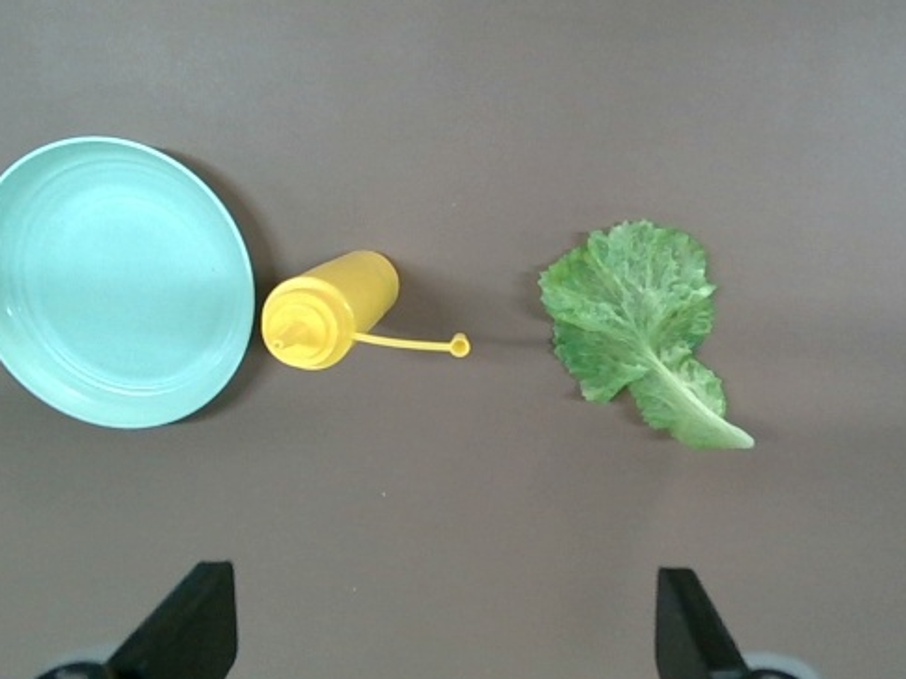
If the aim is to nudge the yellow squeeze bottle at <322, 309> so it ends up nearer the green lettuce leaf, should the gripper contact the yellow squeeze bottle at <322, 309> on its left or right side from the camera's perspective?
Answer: Left
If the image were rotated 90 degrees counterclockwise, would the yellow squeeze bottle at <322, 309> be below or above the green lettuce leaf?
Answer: Below
